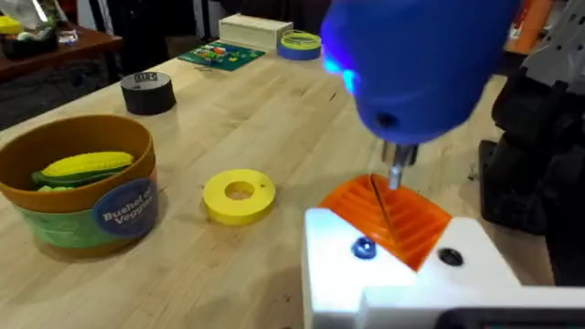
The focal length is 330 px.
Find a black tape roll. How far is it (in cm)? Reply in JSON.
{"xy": [149, 93], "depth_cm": 56.8}
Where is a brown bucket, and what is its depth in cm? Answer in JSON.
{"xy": [91, 215], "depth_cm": 29.7}
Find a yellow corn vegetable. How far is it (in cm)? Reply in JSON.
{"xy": [84, 168], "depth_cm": 34.4}
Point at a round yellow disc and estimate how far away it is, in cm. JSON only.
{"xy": [239, 196], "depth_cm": 42.3}
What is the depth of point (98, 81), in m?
2.890
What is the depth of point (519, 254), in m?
0.373
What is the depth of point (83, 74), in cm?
300.0
